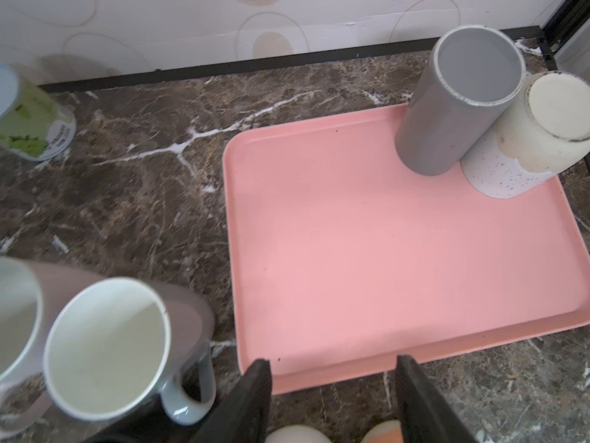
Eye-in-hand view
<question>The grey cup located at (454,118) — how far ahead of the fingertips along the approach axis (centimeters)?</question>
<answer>16.5 cm</answer>
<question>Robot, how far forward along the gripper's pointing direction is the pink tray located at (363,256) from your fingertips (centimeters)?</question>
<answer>17.5 cm</answer>
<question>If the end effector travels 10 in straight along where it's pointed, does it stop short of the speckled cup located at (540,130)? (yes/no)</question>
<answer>no</answer>
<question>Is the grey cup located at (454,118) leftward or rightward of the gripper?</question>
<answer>right</answer>
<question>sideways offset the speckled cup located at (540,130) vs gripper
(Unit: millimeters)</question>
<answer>right 177 mm</answer>
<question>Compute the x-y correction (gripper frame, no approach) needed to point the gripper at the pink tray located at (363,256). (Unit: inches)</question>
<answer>right 1.4 in, then down 2.7 in</answer>
